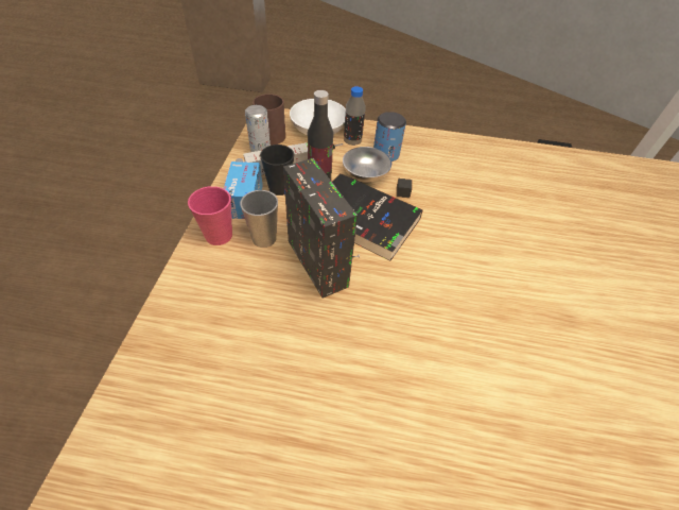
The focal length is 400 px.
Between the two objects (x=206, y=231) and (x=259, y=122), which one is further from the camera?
(x=259, y=122)

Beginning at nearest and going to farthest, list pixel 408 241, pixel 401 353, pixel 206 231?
pixel 401 353 → pixel 206 231 → pixel 408 241

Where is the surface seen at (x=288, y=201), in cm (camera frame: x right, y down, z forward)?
(-9.9, -10.3, 77.4)

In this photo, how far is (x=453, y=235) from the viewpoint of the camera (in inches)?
36.30

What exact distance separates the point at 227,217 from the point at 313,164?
0.716ft

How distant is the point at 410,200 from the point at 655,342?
22.49 inches

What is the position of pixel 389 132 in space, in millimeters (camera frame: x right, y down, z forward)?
(126, -308, 1007)

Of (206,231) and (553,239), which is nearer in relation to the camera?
(206,231)

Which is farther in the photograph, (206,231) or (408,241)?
(408,241)

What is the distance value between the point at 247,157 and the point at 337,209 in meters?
0.432

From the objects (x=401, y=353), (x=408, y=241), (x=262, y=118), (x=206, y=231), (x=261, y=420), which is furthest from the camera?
(x=262, y=118)

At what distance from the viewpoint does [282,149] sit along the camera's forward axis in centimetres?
94.6

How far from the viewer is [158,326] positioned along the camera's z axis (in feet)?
2.417

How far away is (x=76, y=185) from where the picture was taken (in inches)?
91.93

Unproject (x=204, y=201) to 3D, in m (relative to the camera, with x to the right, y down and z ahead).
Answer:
(-0.284, -0.113, 0.843)

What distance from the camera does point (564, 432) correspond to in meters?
0.652

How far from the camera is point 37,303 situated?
1.829m

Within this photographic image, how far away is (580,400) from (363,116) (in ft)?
2.638

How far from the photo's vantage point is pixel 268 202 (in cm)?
84.1

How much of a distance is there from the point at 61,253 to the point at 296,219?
5.965 feet

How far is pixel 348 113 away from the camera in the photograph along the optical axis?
1056mm

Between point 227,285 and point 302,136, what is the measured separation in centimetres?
53.3

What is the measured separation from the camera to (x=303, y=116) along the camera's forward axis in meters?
1.177
